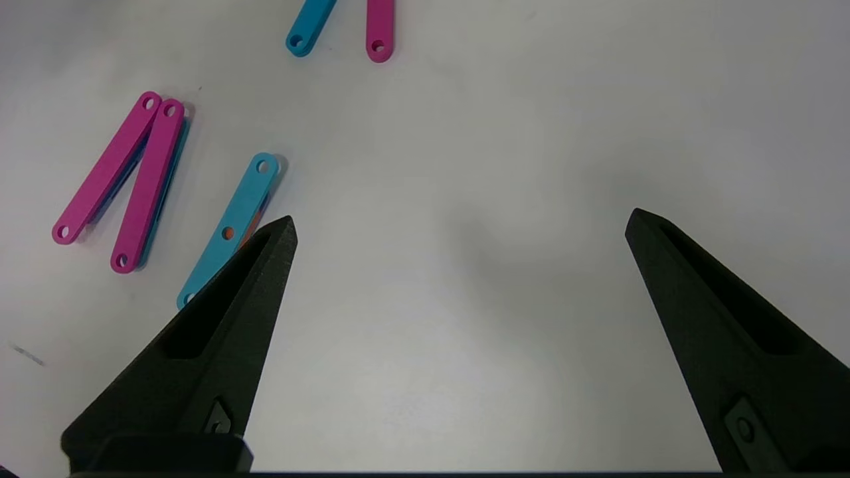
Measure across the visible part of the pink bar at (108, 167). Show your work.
Physical size ≈ 12.9 cm
Edge pixels: (59, 243), (157, 95)
Size in pixels = √((157 - 59)² + (243 - 95)²) = 178 px
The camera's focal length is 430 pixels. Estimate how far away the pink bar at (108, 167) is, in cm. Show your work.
Distance = focal length × physical size / size in pixels = 430 × 12.9 / 178 = 31.2 cm
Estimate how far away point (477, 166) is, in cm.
27.4
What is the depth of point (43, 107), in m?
0.348
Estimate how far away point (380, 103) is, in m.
0.294
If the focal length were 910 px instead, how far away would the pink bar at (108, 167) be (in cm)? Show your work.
Distance = focal length × physical size / size in pixels = 910 × 12.9 / 178 = 65.9 cm
